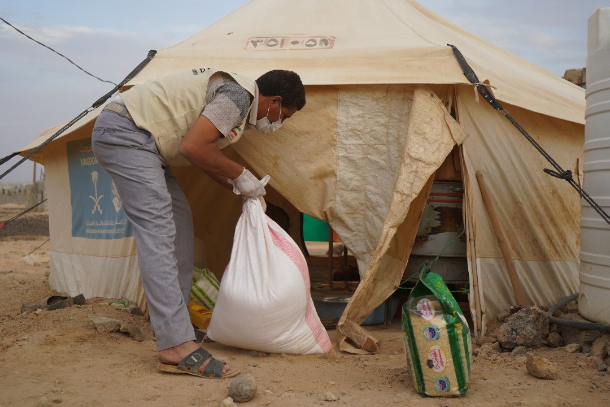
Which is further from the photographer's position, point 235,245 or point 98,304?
point 98,304

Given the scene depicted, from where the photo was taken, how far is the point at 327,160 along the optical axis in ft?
10.6

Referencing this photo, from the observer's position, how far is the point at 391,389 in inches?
90.7

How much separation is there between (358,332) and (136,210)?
1.28 m

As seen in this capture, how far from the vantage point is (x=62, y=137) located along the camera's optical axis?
434 cm

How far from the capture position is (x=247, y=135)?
10.7 ft

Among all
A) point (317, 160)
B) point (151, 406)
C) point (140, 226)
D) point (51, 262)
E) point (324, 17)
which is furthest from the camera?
point (51, 262)

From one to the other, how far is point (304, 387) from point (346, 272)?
305 cm

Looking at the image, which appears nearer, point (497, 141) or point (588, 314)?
point (588, 314)

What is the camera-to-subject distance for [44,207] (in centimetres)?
1988

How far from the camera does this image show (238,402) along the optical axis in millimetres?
2150

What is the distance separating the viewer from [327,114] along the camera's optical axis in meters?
3.24

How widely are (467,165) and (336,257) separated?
3.83 meters

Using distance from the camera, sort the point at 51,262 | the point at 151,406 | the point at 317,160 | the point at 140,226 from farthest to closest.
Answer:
the point at 51,262, the point at 317,160, the point at 140,226, the point at 151,406

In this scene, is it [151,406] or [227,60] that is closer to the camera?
[151,406]

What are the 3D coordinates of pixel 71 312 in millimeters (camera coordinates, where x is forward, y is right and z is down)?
(3771, -1561, 731)

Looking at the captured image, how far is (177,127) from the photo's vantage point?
2650 mm

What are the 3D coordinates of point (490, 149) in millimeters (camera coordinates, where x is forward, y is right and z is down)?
(3348, 1101, -320)

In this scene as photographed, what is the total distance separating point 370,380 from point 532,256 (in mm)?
1611

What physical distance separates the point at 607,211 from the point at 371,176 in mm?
1207

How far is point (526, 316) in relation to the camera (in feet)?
9.36

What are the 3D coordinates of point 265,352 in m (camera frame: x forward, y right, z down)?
(2.80, -0.20, 0.74)

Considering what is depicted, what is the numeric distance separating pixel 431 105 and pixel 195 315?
5.97 feet
